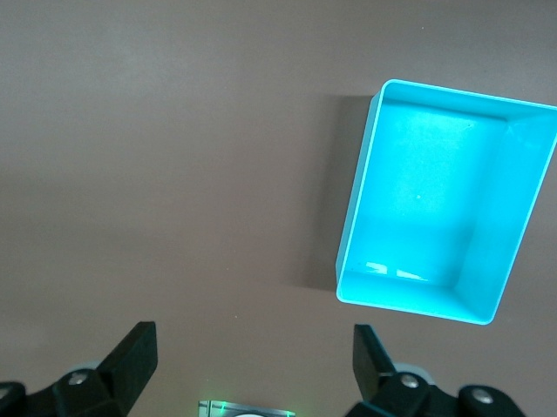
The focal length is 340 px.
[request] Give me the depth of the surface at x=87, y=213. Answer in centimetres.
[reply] 60.0
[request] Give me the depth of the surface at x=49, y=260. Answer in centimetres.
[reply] 62.6
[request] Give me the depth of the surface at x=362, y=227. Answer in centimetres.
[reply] 58.3
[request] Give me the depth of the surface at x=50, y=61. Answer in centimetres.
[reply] 54.3
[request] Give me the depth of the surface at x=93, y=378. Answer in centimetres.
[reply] 10.8
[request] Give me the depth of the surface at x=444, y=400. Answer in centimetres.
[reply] 10.2
